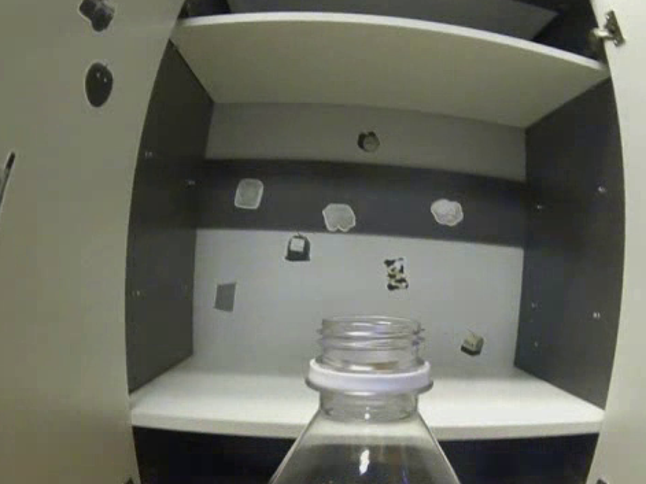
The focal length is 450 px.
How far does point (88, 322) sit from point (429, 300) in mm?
468

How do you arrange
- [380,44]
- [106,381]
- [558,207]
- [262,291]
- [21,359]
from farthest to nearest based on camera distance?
[262,291]
[558,207]
[380,44]
[106,381]
[21,359]

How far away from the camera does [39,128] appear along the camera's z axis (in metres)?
0.213

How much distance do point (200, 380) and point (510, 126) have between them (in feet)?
2.052

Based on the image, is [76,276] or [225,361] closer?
[76,276]

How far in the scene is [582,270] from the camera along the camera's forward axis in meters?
0.450

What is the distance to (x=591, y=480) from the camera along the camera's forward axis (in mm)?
308

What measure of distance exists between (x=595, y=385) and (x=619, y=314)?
0.313 ft

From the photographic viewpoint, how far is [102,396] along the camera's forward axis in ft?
0.951

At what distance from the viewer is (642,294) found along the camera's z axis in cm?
31.4

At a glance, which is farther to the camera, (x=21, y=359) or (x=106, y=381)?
(x=106, y=381)

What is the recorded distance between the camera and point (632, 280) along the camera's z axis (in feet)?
1.092

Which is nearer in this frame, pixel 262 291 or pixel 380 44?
pixel 380 44

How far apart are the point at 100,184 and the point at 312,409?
11.33 inches

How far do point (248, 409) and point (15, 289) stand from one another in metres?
0.249

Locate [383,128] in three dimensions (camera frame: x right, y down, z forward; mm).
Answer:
(87, -202, 651)

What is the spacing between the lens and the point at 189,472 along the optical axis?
521 millimetres

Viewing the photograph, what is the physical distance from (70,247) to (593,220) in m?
0.504

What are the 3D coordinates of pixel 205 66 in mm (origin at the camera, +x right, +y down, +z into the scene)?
(-152, -264, 513)

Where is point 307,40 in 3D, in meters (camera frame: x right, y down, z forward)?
(-0.022, -0.265, 0.454)

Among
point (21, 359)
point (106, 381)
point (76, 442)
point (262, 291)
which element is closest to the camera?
point (21, 359)

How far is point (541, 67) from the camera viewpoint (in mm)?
441

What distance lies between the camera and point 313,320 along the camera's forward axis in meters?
0.605
